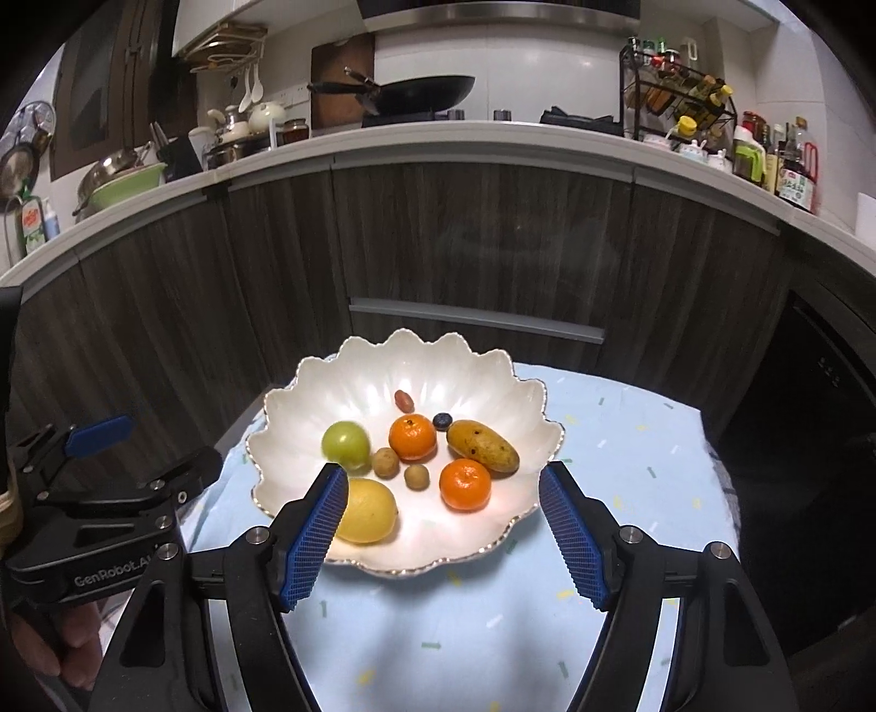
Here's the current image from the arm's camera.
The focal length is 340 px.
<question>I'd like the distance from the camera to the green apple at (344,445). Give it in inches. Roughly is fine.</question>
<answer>12 inches</answer>
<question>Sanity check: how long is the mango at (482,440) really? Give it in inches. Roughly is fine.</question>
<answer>3 inches</answer>
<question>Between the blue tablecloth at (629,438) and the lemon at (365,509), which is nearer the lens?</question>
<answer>the lemon</answer>
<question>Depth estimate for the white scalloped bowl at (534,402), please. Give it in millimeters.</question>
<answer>323 millimeters</answer>
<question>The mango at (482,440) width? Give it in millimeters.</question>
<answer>32 millimeters</answer>
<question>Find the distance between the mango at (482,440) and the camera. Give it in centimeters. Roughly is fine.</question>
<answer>29 centimeters</answer>
